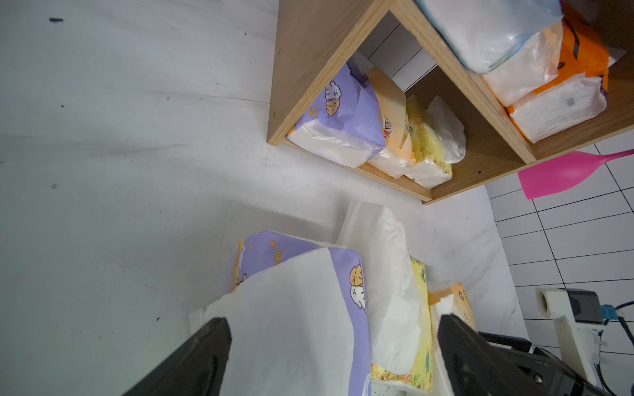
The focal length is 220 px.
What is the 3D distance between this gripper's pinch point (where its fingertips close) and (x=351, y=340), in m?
0.06

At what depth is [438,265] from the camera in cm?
39.4

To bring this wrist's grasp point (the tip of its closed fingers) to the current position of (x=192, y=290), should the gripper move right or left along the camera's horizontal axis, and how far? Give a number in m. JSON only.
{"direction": "left", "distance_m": 0.099}

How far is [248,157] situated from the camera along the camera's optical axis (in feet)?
0.74

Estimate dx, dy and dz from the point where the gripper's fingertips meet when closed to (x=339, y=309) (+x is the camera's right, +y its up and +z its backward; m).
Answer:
(0.009, -0.017, -0.050)

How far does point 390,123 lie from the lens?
0.947 ft

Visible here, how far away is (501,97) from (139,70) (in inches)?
13.71

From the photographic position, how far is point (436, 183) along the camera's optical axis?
38.7cm

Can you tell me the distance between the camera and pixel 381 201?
34.5 cm

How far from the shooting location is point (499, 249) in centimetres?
63.2

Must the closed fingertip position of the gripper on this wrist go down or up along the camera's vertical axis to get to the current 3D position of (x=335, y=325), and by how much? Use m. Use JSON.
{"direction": "down", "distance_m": 0.025}

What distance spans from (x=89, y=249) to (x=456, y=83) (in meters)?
0.29

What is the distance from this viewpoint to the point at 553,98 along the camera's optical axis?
0.23 meters

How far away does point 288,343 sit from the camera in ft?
0.42

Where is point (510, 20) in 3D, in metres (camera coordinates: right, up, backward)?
(0.118, 0.108, -0.143)

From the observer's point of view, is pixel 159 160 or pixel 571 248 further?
pixel 571 248

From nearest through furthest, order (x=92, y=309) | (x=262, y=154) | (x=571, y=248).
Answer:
(x=92, y=309)
(x=262, y=154)
(x=571, y=248)

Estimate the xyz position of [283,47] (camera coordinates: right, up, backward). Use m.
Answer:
(-0.051, 0.172, -0.269)

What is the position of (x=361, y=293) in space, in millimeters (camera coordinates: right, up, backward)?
(29, -73, -182)

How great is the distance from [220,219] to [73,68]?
142mm

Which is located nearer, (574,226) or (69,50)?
(69,50)

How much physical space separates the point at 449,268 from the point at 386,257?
0.28m

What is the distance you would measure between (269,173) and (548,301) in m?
0.32

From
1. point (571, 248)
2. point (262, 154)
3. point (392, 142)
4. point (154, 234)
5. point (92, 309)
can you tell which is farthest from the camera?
point (571, 248)

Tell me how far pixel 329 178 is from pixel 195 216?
161 millimetres

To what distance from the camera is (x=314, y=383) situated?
128mm

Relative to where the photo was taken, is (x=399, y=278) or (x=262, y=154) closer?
(x=399, y=278)
